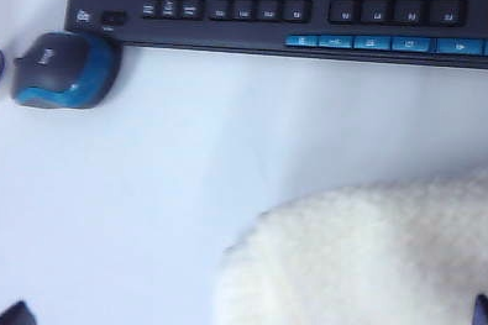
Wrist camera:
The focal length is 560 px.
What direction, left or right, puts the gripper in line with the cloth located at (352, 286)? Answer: For the cloth located at (352, 286), it's right.
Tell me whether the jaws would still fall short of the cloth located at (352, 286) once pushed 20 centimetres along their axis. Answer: no
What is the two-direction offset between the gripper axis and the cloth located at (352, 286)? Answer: It's 2.4 centimetres to the right and 9.8 centimetres down.
